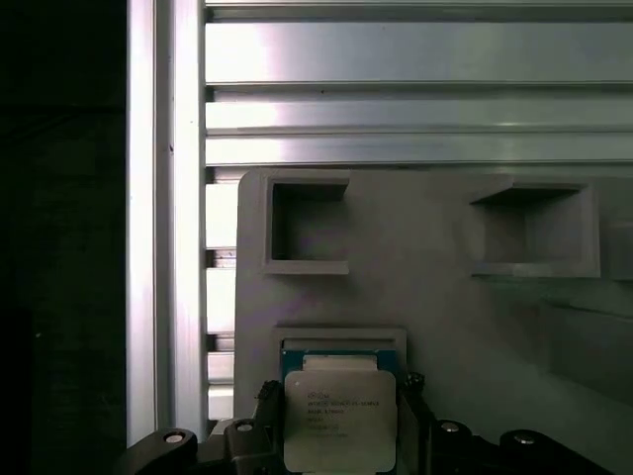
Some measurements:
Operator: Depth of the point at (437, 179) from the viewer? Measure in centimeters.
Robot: about 18.5 centimeters
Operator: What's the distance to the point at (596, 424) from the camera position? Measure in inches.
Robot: about 7.1 inches
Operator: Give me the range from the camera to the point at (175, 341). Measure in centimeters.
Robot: about 18.6 centimeters
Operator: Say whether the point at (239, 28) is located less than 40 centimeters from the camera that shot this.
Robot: yes
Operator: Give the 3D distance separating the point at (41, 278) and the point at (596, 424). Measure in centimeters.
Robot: about 119.1 centimeters
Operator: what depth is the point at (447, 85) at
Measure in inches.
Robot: about 7.6 inches
